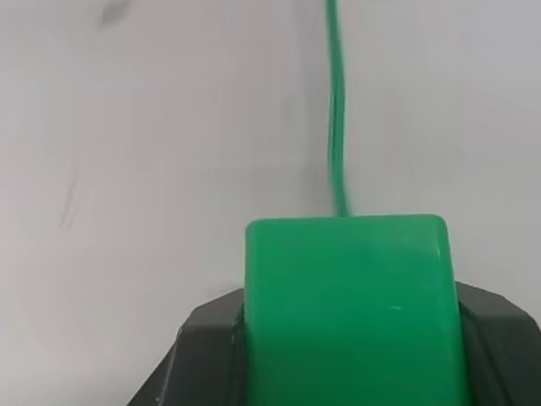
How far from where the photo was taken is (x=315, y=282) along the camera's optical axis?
0.258 ft

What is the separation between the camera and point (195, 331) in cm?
7.5

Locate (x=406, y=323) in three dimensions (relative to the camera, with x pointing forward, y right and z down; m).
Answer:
(0.074, 0.018, 0.016)

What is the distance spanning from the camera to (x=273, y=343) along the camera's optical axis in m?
0.075

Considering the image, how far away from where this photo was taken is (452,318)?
75mm

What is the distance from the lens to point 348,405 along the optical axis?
70 millimetres

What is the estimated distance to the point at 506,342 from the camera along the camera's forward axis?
7.0 cm

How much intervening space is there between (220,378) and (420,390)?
2.5cm

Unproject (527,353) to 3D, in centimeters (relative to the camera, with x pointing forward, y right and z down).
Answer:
(6.7, 3.1, 1.8)

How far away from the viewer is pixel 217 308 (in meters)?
0.083

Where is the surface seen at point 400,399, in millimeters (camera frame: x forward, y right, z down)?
(70, 16, 25)

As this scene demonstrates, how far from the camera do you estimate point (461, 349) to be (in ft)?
0.240

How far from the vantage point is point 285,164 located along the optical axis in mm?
118
